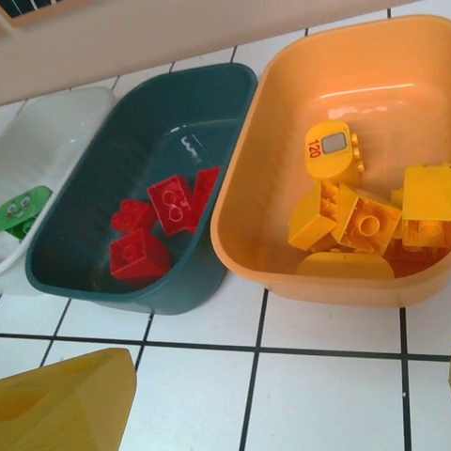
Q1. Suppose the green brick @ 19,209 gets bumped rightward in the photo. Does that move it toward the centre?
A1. Yes.

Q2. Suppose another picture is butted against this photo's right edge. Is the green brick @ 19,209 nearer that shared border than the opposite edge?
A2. No.

